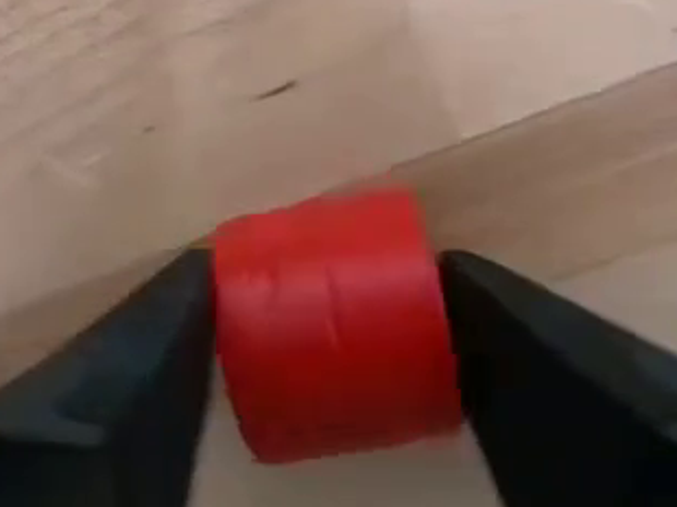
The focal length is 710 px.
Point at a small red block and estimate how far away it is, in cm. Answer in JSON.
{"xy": [337, 322], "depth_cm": 9.2}
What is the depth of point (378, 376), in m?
0.091
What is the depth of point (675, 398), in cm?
6.1
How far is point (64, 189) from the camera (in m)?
0.114
